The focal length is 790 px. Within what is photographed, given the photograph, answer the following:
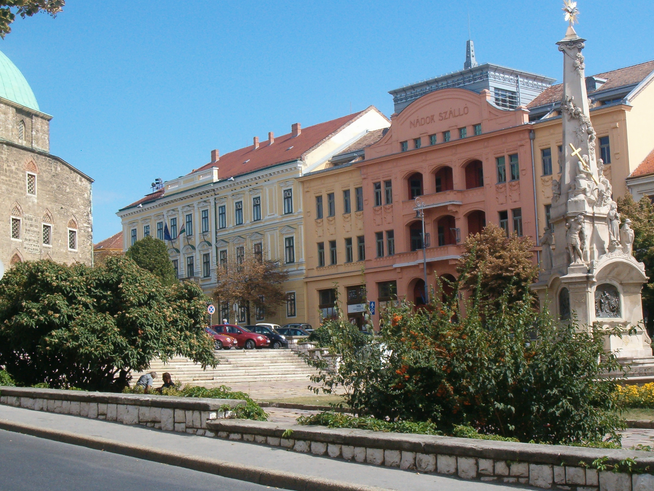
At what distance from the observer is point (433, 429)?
9444 millimetres

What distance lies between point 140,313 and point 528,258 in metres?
27.3

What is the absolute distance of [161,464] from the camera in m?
9.74

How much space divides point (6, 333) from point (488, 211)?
1335 inches

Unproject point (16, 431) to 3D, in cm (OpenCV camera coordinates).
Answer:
(-496, 296, 1262)

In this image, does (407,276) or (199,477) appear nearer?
(199,477)

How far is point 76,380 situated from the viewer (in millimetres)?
19015

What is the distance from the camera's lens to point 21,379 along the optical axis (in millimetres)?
19895

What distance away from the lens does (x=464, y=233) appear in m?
48.8

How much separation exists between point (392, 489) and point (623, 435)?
613 centimetres

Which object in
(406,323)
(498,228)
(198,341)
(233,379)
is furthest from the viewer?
(498,228)

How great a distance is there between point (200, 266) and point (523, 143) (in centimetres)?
3012

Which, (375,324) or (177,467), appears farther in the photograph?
(375,324)

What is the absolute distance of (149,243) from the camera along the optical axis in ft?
183

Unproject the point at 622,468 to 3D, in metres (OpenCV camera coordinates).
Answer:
(2.53, 1.90, 6.79)

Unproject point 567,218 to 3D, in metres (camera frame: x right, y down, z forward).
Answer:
(6.32, -0.72, 20.87)

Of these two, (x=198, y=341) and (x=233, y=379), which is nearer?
(x=198, y=341)

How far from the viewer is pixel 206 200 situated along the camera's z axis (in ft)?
214

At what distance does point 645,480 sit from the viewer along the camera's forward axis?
6636mm

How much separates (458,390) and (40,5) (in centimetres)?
899

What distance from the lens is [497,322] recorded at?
10.3 meters

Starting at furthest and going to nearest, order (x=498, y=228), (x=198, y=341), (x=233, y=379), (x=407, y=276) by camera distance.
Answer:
(x=407, y=276) > (x=498, y=228) > (x=233, y=379) > (x=198, y=341)

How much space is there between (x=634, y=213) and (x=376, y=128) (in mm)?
29373
